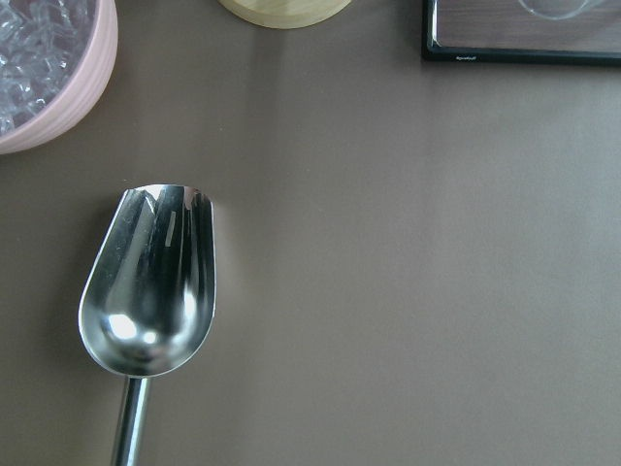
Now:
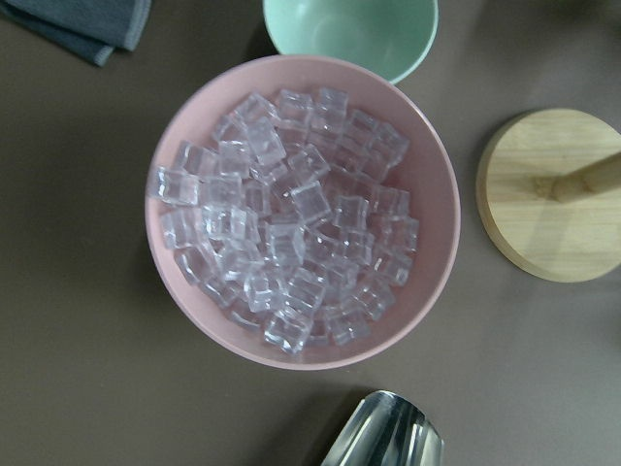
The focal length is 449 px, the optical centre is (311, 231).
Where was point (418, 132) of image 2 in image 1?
out of view
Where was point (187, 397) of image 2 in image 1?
out of view
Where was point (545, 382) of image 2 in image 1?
[321, 127]
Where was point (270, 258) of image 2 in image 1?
out of view
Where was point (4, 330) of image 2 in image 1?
out of view
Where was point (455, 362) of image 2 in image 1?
[226, 138]
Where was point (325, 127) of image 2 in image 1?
out of view
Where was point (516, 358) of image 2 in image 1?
[286, 114]
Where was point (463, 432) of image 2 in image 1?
[254, 199]
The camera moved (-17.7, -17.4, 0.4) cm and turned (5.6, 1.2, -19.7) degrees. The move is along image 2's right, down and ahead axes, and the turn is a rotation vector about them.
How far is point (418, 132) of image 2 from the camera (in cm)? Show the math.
In image 1: out of view, so can't triangulate
Estimated depth: about 30.3 cm
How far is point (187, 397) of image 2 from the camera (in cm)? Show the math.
In image 1: out of view, so can't triangulate
Estimated depth: about 36.2 cm
